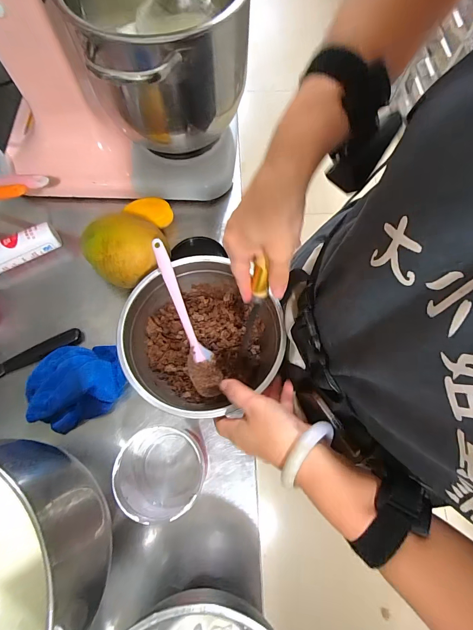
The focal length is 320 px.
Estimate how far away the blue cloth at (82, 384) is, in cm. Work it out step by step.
Edges: (25, 388), (125, 388)
True size ≈ 13.1 cm
Apparent size = 125 - 25 = 100 px
Distance = focal length * true size / apparent size = 320 * 13.1 / 100 = 41.9 cm
